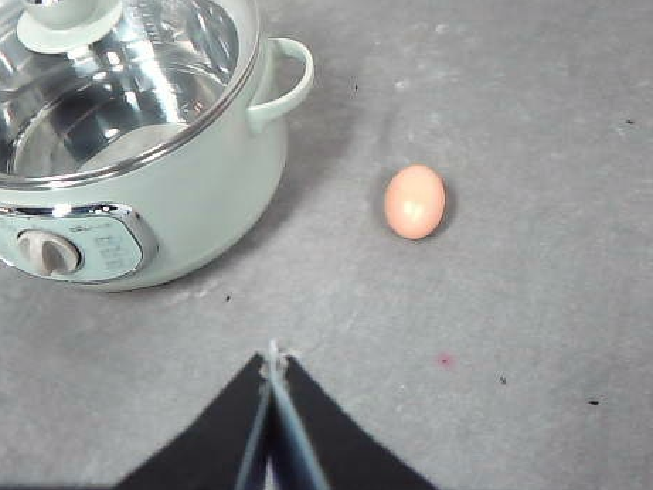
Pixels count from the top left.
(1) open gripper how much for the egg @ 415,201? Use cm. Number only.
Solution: 4.4
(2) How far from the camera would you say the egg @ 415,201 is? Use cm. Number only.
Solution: 44.8
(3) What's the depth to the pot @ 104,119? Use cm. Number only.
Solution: 53.6
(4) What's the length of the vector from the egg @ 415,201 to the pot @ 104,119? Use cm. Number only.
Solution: 26.8
